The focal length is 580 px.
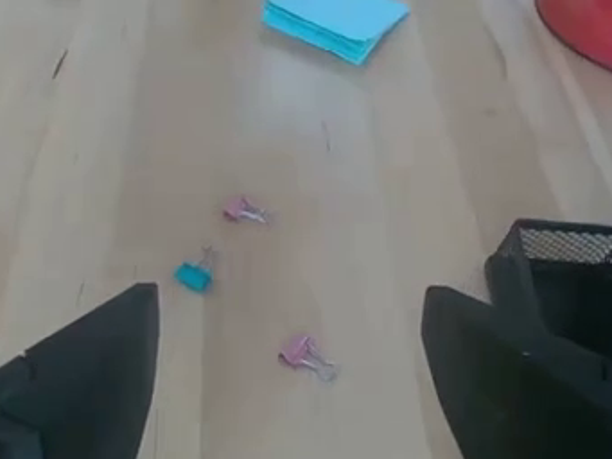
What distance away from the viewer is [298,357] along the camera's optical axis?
26.0cm

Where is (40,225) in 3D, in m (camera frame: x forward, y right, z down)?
(0.282, -0.134, -0.002)

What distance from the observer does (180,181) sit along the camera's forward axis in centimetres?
31.1

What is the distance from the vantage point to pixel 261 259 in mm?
290

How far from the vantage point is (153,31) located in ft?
1.254

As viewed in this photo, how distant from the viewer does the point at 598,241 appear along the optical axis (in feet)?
0.923

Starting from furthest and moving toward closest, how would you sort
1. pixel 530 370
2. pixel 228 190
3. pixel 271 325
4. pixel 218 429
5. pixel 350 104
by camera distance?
pixel 350 104
pixel 228 190
pixel 271 325
pixel 218 429
pixel 530 370

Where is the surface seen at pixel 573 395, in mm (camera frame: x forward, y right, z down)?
(71, 30, 19)

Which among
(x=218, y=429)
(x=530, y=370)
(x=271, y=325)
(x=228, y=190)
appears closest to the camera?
(x=530, y=370)

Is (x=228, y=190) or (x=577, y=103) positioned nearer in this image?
(x=228, y=190)

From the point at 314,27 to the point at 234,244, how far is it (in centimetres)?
17.7

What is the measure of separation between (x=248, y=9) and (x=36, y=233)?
0.224 m

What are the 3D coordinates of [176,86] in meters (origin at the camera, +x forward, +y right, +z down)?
(0.353, -0.080, -0.088)

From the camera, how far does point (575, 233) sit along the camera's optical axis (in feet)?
0.915

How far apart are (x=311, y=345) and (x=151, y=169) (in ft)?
0.428

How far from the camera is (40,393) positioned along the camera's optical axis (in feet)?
0.207

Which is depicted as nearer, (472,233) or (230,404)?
(230,404)

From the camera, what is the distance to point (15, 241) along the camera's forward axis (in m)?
0.274

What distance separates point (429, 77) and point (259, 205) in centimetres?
15.6

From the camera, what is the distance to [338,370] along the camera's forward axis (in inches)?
10.27

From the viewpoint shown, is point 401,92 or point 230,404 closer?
point 230,404

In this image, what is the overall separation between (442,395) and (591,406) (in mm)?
35

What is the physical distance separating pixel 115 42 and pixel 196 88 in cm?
7.1
